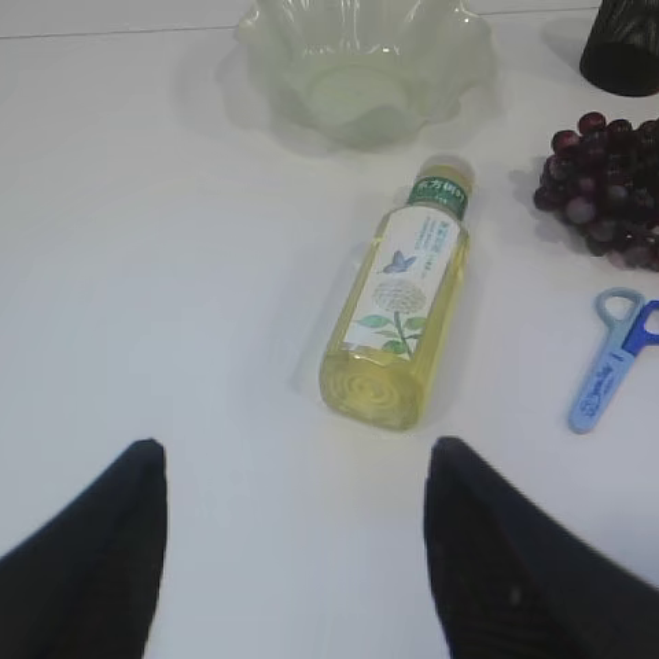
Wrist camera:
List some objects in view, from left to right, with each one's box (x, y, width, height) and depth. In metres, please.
1. translucent green bowl: [236, 0, 260, 147], 0.625 m
2. yellow liquid bottle: [320, 155, 154, 275], 0.351 m

